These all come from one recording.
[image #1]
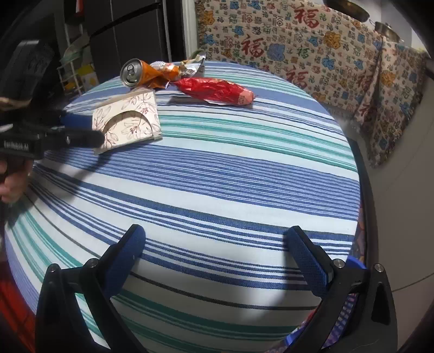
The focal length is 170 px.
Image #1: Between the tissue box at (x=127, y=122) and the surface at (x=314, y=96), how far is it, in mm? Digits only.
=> 925
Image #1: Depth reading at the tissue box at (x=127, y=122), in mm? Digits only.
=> 162
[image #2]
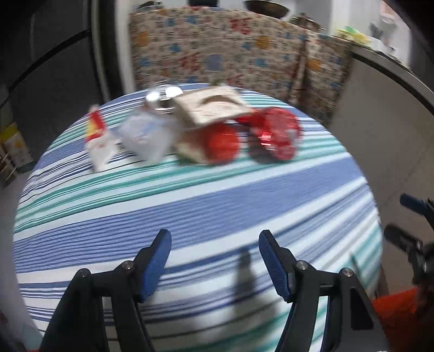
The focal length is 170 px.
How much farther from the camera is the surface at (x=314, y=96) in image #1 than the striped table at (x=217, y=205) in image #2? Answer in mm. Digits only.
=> 543
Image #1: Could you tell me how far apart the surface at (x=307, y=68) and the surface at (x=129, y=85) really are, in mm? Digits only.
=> 816
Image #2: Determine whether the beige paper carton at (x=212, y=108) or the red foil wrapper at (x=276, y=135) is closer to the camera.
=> beige paper carton
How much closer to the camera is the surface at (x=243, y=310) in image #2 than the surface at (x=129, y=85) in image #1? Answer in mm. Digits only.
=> 123
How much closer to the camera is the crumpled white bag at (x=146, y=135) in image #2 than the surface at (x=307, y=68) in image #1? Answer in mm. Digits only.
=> 419
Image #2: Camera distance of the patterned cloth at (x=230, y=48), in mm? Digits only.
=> 654
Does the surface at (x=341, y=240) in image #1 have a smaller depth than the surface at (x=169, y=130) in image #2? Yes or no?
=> Yes
